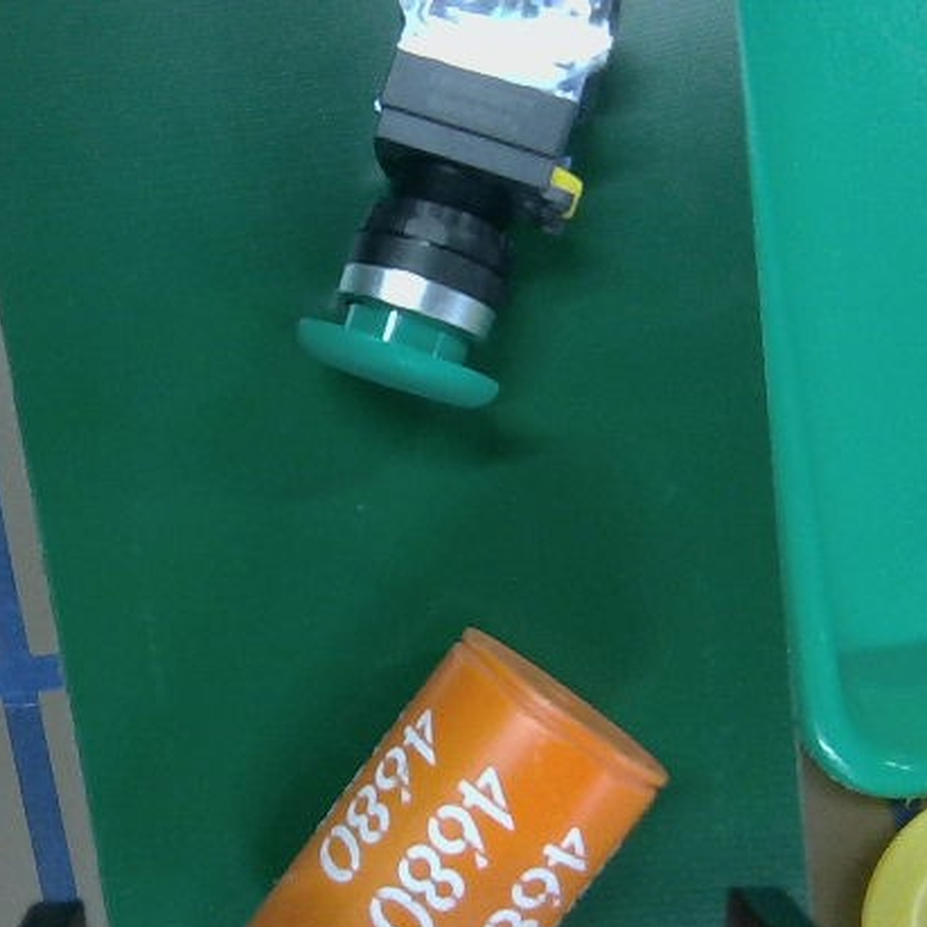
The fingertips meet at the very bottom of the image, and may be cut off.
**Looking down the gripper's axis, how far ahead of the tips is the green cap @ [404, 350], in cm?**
Estimated 3.5 centimeters.

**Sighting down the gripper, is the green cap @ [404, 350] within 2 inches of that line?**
no

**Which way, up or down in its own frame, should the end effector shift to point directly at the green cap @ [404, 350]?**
Move up.

